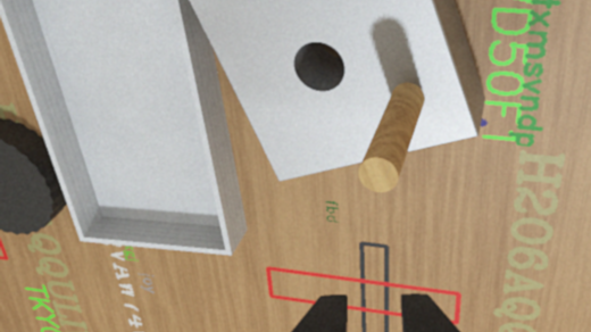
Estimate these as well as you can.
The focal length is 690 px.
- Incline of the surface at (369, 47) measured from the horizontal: 0 degrees
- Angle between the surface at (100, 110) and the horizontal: 0 degrees
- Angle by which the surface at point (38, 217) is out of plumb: 90 degrees
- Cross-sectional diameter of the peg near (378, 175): 0.01m
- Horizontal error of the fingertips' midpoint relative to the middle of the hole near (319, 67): 0.04m
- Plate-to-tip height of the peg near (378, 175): 0.04m
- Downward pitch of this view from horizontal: 54 degrees
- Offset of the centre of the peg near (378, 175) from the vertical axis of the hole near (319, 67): 0.03m
